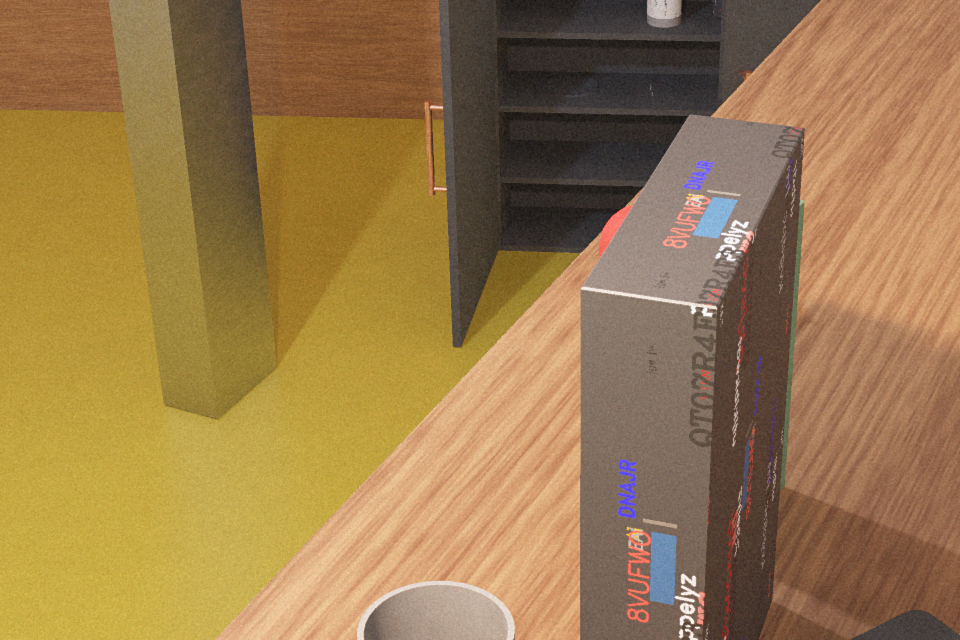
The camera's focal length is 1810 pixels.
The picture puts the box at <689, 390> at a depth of 29.5 inches.
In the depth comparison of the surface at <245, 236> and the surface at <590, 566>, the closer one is the surface at <590, 566>.
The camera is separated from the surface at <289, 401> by 111.1 inches.
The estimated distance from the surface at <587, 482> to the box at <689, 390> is 2.8 inches.
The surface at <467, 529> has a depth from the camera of 42.7 inches.
